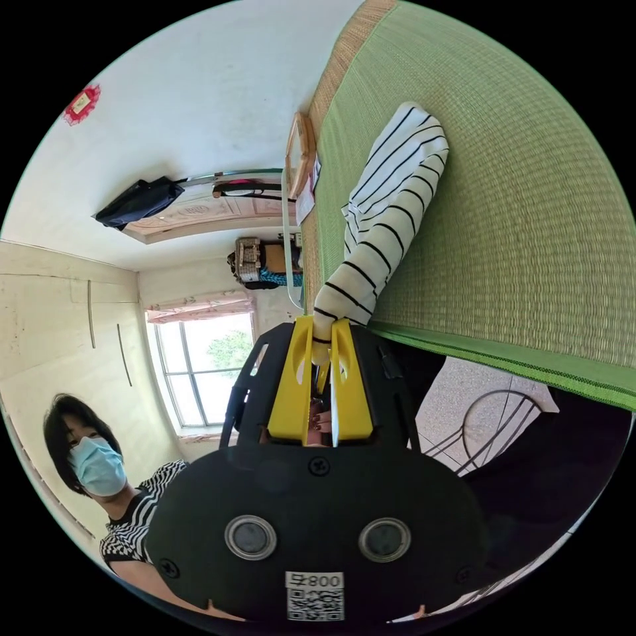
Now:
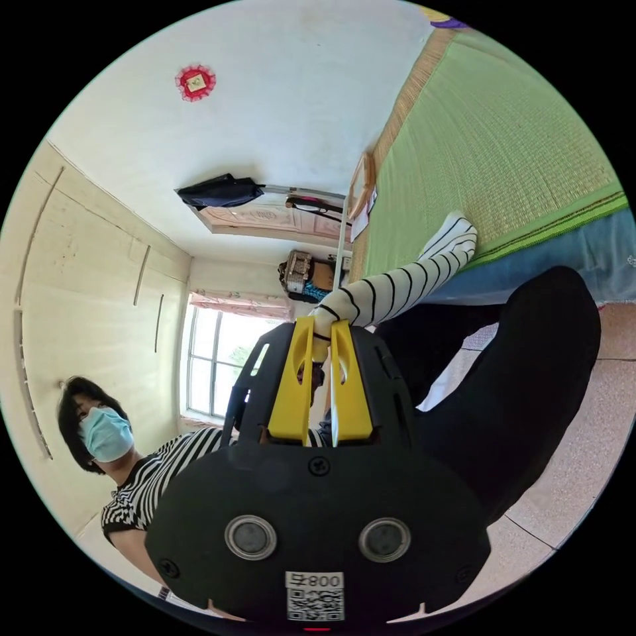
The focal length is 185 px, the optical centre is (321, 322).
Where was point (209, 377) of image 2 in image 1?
[191, 390]
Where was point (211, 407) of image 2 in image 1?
[203, 418]
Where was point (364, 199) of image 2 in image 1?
[305, 173]
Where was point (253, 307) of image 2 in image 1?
[212, 307]
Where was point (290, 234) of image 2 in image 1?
[230, 222]
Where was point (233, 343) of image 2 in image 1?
[203, 350]
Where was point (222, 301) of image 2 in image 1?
[179, 311]
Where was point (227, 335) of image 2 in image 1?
[195, 343]
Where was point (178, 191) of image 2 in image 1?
[96, 216]
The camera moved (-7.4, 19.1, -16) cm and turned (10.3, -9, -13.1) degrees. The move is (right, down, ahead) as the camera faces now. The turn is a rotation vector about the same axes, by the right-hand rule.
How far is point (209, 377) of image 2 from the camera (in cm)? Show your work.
Same point in image 1: (191, 390)
Lens distortion: too large to triangulate
Estimated depth ≈ 329.3 cm
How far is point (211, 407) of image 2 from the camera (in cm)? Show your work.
Same point in image 1: (203, 418)
Lens distortion: too large to triangulate
Estimated depth ≈ 329.1 cm
